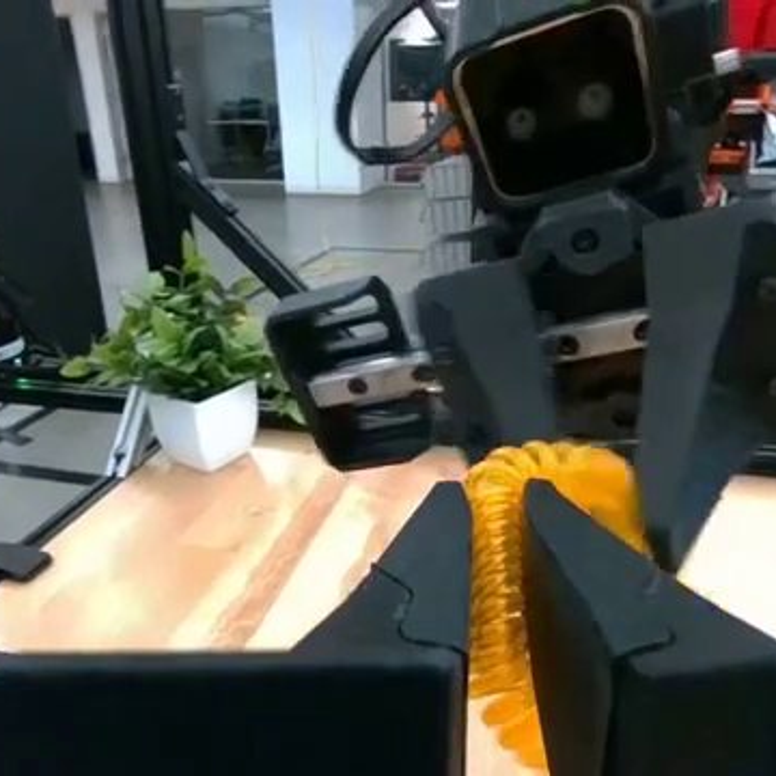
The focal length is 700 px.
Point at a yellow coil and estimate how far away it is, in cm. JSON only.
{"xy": [587, 473], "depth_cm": 11.8}
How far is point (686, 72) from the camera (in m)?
0.179
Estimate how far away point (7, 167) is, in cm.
240.0
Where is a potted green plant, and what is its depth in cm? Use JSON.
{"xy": [186, 348], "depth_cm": 52.6}
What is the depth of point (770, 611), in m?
0.415
